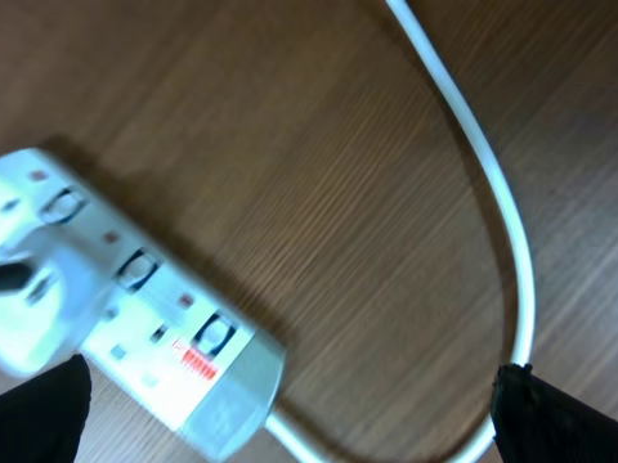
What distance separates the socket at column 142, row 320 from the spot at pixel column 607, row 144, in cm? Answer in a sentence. The segment joining the socket at column 142, row 320 and the spot at pixel column 607, row 144 has a length of 26.8 centimeters.
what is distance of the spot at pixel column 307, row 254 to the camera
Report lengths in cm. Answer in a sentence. The camera is separated from the spot at pixel column 307, row 254 by 23.9 centimeters.
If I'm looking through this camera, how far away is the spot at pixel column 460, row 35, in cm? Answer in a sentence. Relative to the camera, the spot at pixel column 460, row 35 sits at a depth of 23.5 centimeters.
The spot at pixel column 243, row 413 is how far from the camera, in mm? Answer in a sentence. The camera is separated from the spot at pixel column 243, row 413 by 217 millimeters.
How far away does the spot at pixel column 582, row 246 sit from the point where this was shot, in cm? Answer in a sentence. The estimated depth of the spot at pixel column 582, row 246 from the camera is 23.3 centimeters.
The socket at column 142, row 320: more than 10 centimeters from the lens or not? yes
